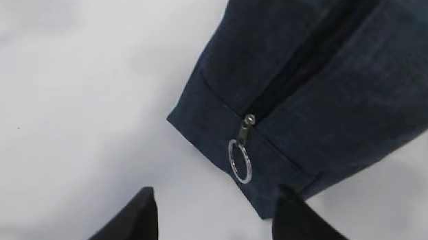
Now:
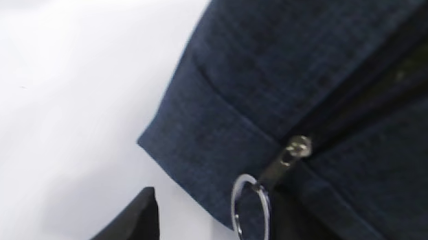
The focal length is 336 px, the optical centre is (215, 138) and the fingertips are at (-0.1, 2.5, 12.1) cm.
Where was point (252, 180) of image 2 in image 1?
[235, 141]
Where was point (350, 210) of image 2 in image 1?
[275, 150]
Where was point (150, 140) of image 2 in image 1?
[175, 117]
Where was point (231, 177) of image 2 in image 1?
[223, 138]
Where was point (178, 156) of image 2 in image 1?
[192, 125]
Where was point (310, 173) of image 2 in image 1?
[256, 133]
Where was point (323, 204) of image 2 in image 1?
[264, 149]
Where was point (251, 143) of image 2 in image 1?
[228, 117]
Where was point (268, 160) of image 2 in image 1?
[237, 127]
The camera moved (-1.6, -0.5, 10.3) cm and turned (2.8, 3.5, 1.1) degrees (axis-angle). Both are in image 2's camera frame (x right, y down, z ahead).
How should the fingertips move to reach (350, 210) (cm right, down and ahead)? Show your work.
Same point in image 1: (275, 150)
Lens distortion: small
Corrected for the turn = (275, 150) rotated by (-2.8, -3.5, -1.1) degrees = (255, 165)
Disparity in x = 255 − 350 = -95 px
Pixels from centre = 255 − 215 = 40 px
Depth = (focal length × move right − pixels from centre × move ahead) ÷ disparity = (336 × (-1.6) − 40 × 10.3) ÷ (-95) = (-537.6 − 412) ÷ (-95) = -949.6 ÷ (-95) = 10.0 cm
Right of the camera = (x − centre x) × depth ÷ focal length = (350 − 215) × 10.0 ÷ 336 = 4.0 cm
Down from the camera = (y − centre y) × depth ÷ focal length = (210 − 138) × 10.0 ÷ 336 = 2.1 cm
Offset = (right, down, depth) − fingertips = (4.0, 2.1, 10.0) − (-0.1, 2.5, 12.1) = (4.1, -0.4, -2.1) cm
Would closing now pinch that exact spot? maybe
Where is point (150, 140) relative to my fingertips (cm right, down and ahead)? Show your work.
Same point in image 1: (175, 117)
Lens distortion: small
Corrected for the turn = (175, 117) rotated by (-2.8, -3.5, -1.1) degrees = (154, 134)
Disparity in y = 134 − 140 = -6 px, too small to triangulate
Depth by eye ≈ 16.0 cm
Right of the camera = (x − centre x) × depth ÷ focal length = (150 − 215) × 16.0 ÷ 336 = -3.1 cm
Down from the camera = (y − centre y) × depth ÷ focal length = (140 − 138) × 16.0 ÷ 336 = 0.1 cm
Offset = (right, down, depth) − fingertips = (-3.1, 0.1, 16.0) − (-0.1, 2.5, 12.1) = (-3.0, -2.4, 3.9) cm
Would closing now pinch that exact spot? no
